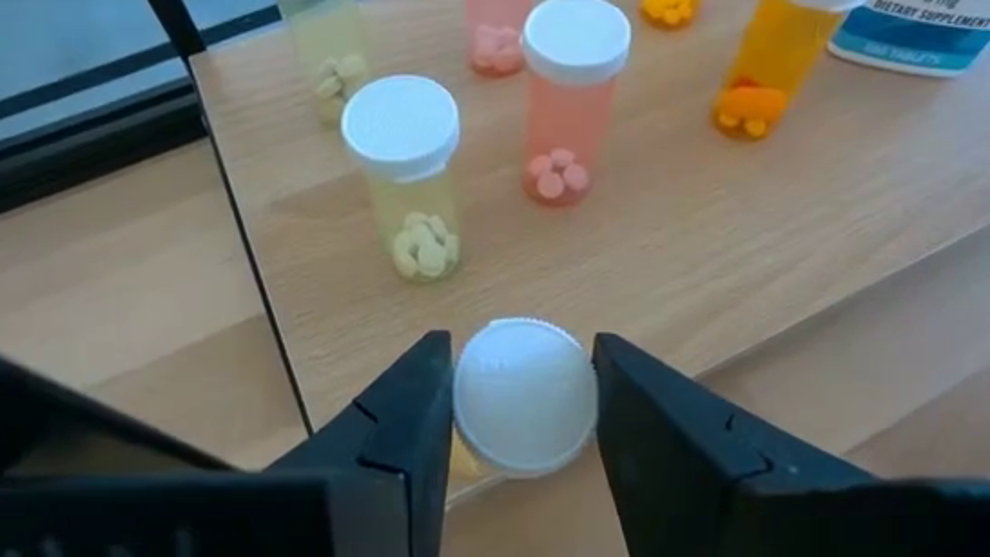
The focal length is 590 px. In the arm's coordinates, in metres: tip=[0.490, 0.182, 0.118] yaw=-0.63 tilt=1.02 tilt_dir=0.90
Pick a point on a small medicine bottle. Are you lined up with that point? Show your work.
Small medicine bottle: pixel (575, 40)
Where the gripper would land if lowered straight down: (522, 368)
Error right in the image ≈ 0.015 m
Error up in the image ≈ 0.081 m
Image right, in the arm's axes = (cos(yaw), sin(yaw)) = (cos(-0.63), sin(-0.63)) = (0.808, -0.589)
Image up, in the arm's axes = (-sin(yaw), cos(yaw)) = (0.589, 0.808)
Move = error right × image right + error up × image up = 0.015 × (0.808, -0.589) + 0.081 × (0.589, 0.808) = (0.060, 0.057) m
Goal = tip + move = (0.490, 0.182) + (0.060, 0.057) = (0.550, 0.239) m
Length of the move = √(0.060² + 0.057²) = 0.083 m
Lined up (within 0.02 m)? 0.083 ≥ 0.02, so no
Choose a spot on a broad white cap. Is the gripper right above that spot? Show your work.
Broad white cap: pixel (401, 115)
Where the gripper would land if lowered straight down: (522, 368)
Error right in the image ≈ -0.026 m
Error up in the image ≈ 0.056 m
Image right, in the arm's axes = (cos(yaw), sin(yaw)) = (cos(-0.63), sin(-0.63)) = (0.808, -0.589)
Image up, in the arm's axes = (-sin(yaw), cos(yaw)) = (0.589, 0.808)
Move = error right × image right + error up × image up = -0.026 × (0.808, -0.589) + 0.056 × (0.589, 0.808) = (0.012, 0.061) m
Goal = tip + move = (0.490, 0.182) + (0.012, 0.061) = (0.502, 0.243) m
Length of the move = √(0.012² + 0.061²) = 0.062 m
Lined up (within 0.02 m)? 0.062 ≥ 0.02, so no
